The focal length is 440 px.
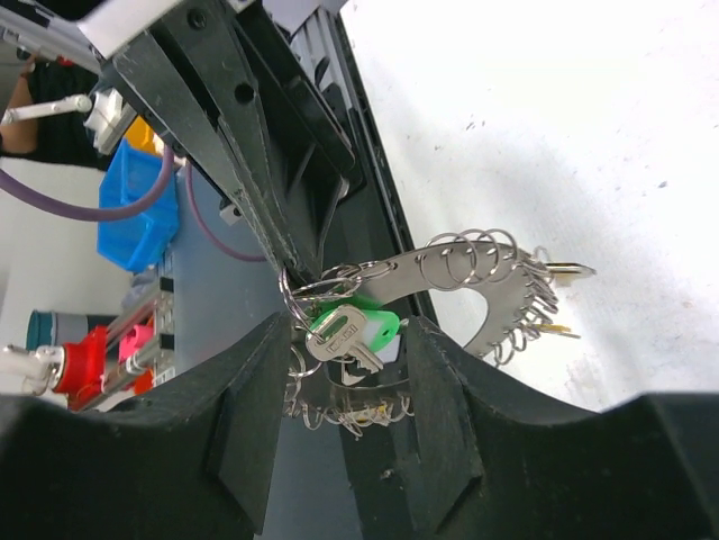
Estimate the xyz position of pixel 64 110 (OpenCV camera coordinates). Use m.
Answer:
(-0.898, -0.483, 1.342)

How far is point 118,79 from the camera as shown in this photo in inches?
7.29

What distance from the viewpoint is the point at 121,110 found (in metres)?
1.333

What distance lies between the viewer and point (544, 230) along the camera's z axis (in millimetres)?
393

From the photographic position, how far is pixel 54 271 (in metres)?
2.340

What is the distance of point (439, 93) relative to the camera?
0.517 meters

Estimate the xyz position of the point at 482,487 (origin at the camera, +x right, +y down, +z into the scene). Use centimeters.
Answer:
(1.9, 3.3, 6.5)

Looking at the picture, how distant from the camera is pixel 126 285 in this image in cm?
260.9

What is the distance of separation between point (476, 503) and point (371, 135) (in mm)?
557

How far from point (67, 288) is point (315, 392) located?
2635 mm

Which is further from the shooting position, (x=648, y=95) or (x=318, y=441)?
(x=318, y=441)

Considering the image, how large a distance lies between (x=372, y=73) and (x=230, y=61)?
0.483m

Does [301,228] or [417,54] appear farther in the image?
[417,54]

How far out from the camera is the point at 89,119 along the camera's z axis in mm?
1401

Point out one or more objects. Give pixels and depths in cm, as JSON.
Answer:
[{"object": "green key", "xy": [357, 330], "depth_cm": 17.2}]

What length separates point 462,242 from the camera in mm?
169

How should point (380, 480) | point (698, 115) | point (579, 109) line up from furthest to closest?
1. point (380, 480)
2. point (579, 109)
3. point (698, 115)

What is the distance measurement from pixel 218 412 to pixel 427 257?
111mm
